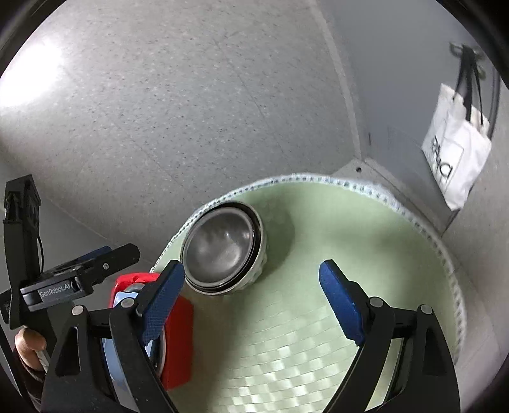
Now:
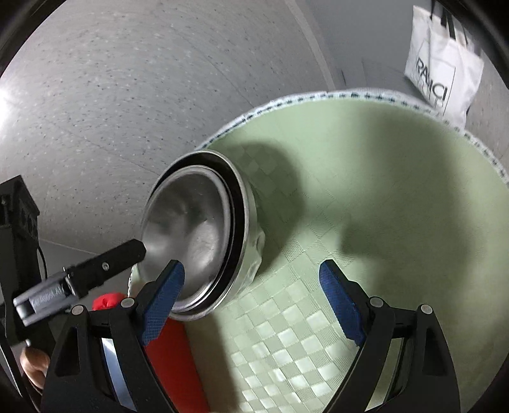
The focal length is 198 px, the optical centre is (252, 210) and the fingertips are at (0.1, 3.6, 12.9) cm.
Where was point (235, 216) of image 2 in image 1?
[254, 244]
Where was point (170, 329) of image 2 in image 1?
[180, 309]
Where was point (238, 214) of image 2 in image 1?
[256, 243]
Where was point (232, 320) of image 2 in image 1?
[235, 312]
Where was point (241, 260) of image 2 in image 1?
[250, 268]
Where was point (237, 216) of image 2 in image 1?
[255, 244]
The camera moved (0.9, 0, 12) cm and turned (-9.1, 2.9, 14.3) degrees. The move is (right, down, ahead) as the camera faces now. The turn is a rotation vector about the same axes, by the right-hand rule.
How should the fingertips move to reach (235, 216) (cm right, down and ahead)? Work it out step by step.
Same point in image 1: (254, 244)
Lens distortion: too large to triangulate
Depth ≈ 14.2 cm
Right of the camera = (x - centre x) × depth / focal length = (235 - 252) × 14.2 / 198 = -1.2 cm
Down from the camera = (y - centre y) × depth / focal length = (216 - 210) × 14.2 / 198 = 0.4 cm
From the fingertips = (right, down, depth) - fingertips = (-1.2, 0.4, 14.2) - (0.1, 3.6, 12.9) = (-1.3, -3.2, 1.3) cm
Between the fingers? no
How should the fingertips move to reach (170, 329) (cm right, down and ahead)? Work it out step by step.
Same point in image 1: (180, 309)
Lens distortion: too large to triangulate
Depth ≈ 17.9 cm
Right of the camera ≈ -9.2 cm
Down from the camera ≈ 13.5 cm
From the fingertips = (right, down, depth) - fingertips = (-9.2, 13.5, 17.9) - (0.1, 3.6, 12.9) = (-9.3, 9.9, 5.0) cm
Between the fingers? no
